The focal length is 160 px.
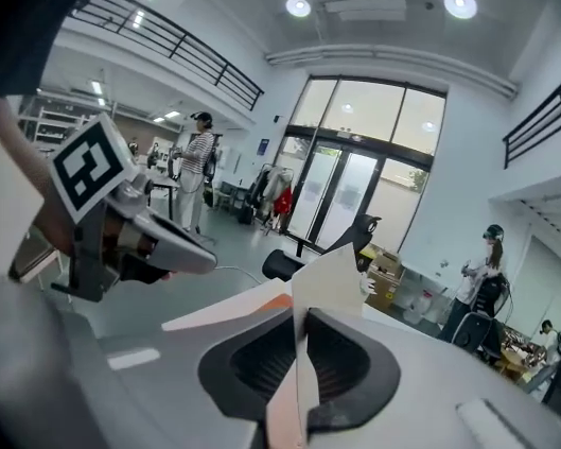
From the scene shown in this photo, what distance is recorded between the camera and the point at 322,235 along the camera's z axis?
325.9 cm

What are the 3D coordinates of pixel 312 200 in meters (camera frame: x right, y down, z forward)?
(0.679, -0.533, 3.369)

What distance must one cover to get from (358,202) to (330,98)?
2.612m

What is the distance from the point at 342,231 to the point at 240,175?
3.048m

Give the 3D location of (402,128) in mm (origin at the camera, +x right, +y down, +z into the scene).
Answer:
(2274, -1893, 2264)

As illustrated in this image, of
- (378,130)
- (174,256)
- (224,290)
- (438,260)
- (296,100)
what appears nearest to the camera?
(174,256)

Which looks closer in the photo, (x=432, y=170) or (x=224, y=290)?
(x=224, y=290)

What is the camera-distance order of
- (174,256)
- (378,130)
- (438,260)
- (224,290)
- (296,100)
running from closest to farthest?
(174,256), (224,290), (438,260), (378,130), (296,100)

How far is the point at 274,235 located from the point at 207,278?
2072 mm

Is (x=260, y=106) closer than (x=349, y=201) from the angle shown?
No

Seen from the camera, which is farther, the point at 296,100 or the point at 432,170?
the point at 296,100

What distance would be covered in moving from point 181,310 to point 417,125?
4301mm

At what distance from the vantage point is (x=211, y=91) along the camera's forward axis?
2.815 metres

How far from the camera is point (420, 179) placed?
2141 millimetres

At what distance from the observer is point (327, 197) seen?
10.434 feet

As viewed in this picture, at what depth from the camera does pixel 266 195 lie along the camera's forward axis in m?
3.284

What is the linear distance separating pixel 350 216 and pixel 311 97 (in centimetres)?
319.0

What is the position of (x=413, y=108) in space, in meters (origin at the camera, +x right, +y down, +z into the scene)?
(2.528, -2.371, 2.097)

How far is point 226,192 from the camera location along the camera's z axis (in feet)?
13.529

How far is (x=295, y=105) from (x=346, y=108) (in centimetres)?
131.2

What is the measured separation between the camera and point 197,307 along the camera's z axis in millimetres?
1134

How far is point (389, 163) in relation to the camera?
248.0 centimetres

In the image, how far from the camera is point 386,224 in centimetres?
250.4
